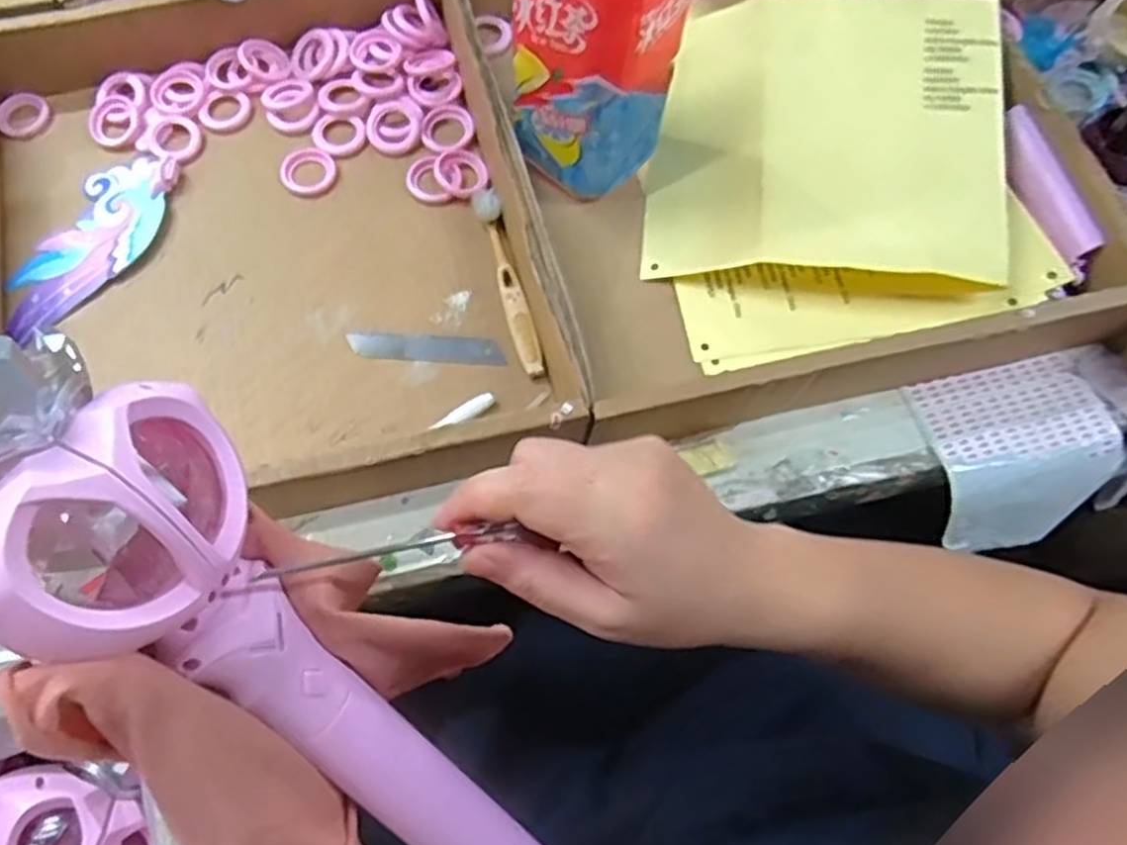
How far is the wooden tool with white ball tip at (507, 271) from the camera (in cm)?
49.8
